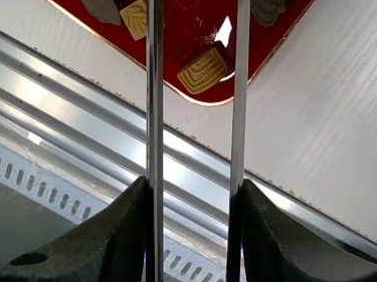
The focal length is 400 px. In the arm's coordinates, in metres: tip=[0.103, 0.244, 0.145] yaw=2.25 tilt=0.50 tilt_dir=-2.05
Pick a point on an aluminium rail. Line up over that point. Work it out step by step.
Aluminium rail: pixel (79, 129)
Where the gripper would land: (235, 97)
Gap right in the picture ~ -0.124 m
Gap up in the picture ~ -0.042 m
Picture right, in the arm's axes = (cos(yaw), sin(yaw)) = (cos(2.25), sin(2.25)) = (-0.628, 0.778)
Picture up, in the arm's axes = (-sin(yaw), cos(yaw)) = (-0.778, -0.628)
Move = gap right * picture right + gap up * picture up = -0.124 * (-0.628, 0.778) + (-0.042) * (-0.778, -0.628) = (0.111, -0.070) m
Target = tip + move = (0.103, 0.244) + (0.111, -0.070) = (0.214, 0.174) m
Length of the move = sqrt(0.111**2 + (-0.070)**2) = 0.131 m
Already lined up (within 0.02 m)? 0.131 >= 0.02, so no
